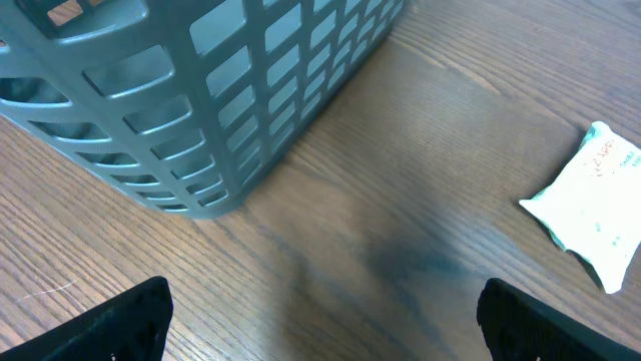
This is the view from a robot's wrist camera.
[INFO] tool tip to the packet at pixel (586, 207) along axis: 5.7 in.
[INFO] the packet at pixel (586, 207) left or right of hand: Right.
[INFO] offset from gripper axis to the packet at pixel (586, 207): Right 8.0 in, down 2.2 in.
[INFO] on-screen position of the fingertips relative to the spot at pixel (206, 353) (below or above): Above.
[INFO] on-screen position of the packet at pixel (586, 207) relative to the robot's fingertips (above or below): Above.
